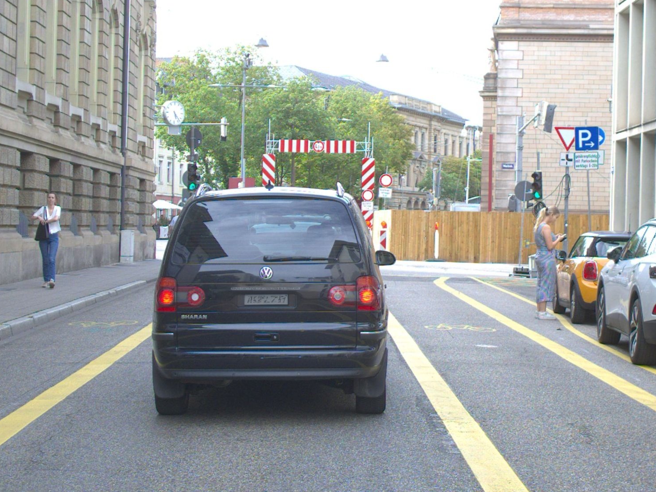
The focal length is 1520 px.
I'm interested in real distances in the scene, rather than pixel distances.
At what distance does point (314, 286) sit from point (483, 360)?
606 cm

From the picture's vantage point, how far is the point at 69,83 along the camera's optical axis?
118ft

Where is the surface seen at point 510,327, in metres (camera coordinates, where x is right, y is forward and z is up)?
(2.60, 21.67, -1.16)

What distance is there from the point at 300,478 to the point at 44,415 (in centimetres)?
360

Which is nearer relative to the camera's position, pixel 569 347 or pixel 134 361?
pixel 134 361

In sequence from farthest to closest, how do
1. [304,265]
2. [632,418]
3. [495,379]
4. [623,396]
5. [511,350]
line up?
[511,350], [495,379], [623,396], [632,418], [304,265]

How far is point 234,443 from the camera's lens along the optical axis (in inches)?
399

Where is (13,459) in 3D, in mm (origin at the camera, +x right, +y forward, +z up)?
(-1983, 9585, -1336)

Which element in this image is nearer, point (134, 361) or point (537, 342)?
point (134, 361)

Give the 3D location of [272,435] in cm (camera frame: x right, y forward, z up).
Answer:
(-39, 1052, -130)

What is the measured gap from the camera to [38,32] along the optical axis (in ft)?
107

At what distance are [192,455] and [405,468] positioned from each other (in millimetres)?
1432

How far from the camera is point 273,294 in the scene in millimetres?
10580

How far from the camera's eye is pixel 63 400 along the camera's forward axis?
1269cm

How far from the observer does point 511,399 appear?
42.5 feet

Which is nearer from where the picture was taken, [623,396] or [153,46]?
[623,396]

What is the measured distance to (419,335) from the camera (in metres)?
19.0

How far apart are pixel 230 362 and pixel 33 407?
238 cm

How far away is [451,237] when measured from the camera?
59133mm

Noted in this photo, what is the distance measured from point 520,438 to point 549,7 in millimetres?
54987

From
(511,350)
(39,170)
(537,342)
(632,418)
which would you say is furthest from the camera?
(39,170)

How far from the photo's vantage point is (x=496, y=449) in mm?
10027

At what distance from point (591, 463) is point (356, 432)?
6.02 feet
